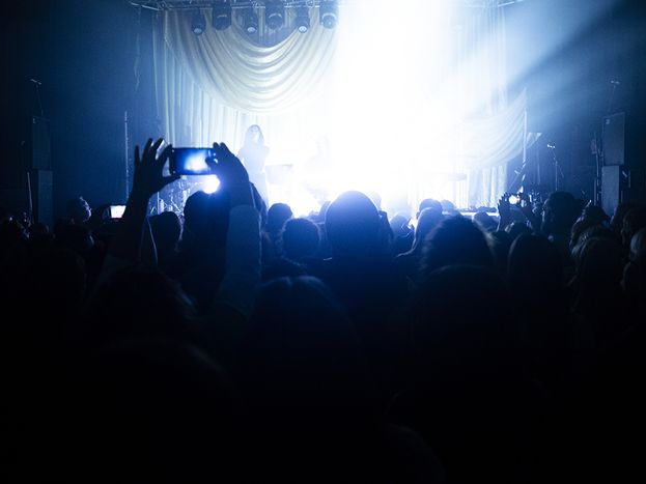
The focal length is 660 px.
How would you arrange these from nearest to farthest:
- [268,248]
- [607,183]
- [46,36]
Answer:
[268,248] < [607,183] < [46,36]

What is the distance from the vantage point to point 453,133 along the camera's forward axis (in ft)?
47.7

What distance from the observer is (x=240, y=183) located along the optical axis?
2748 mm

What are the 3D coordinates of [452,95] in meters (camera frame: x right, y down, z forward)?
(2.84, -3.20, 14.49)

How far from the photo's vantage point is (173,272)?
9.62 ft

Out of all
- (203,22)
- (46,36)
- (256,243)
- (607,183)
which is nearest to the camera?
(256,243)

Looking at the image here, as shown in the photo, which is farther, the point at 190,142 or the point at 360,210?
the point at 190,142

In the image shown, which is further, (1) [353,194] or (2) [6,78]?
(2) [6,78]

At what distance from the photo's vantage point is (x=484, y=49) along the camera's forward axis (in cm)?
1419

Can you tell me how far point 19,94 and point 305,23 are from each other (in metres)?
5.81

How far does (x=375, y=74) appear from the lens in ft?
48.2

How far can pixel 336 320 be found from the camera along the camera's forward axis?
4.03ft

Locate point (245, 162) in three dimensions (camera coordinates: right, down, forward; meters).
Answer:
(-1.58, -1.62, 13.47)

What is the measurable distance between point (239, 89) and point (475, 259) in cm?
1295

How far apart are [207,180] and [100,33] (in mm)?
3487

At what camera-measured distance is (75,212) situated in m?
7.85

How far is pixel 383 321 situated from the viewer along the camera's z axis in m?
2.57

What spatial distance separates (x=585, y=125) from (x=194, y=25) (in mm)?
8104

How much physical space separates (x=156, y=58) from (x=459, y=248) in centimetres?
1357

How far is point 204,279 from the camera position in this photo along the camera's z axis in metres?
2.57

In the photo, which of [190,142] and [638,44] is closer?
[638,44]

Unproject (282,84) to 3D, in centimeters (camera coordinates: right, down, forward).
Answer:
(-89, -347, 1460)

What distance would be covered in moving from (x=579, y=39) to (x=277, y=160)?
717 cm
